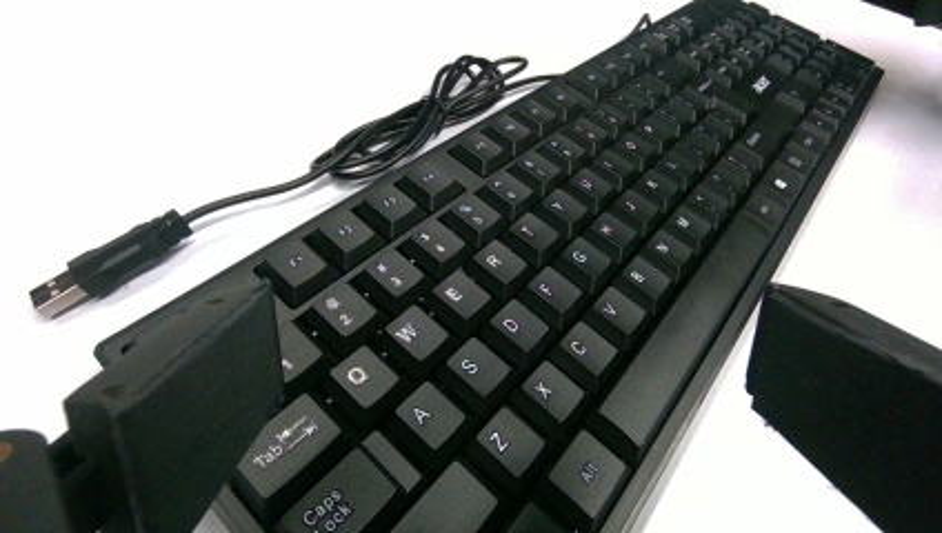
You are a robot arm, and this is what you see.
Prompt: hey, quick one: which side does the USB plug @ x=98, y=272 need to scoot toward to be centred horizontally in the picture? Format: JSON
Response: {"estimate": "right"}

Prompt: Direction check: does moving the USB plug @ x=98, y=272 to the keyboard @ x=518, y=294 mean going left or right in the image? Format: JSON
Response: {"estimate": "right"}

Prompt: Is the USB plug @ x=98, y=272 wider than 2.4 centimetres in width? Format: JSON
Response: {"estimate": false}

